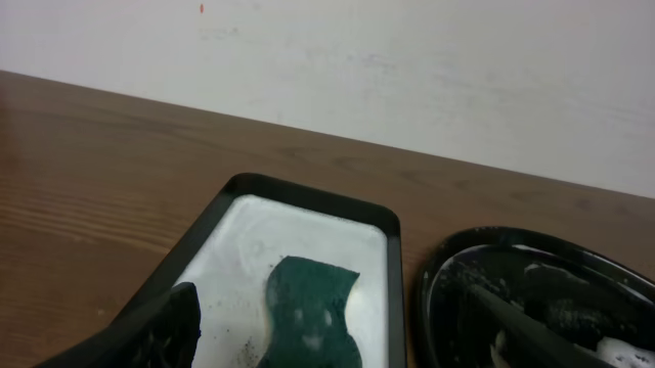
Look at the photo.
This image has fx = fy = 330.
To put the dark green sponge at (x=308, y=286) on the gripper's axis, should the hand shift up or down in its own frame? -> down
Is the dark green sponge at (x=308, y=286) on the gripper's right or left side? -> left
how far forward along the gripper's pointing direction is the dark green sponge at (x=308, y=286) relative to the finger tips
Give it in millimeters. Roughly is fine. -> 129 mm
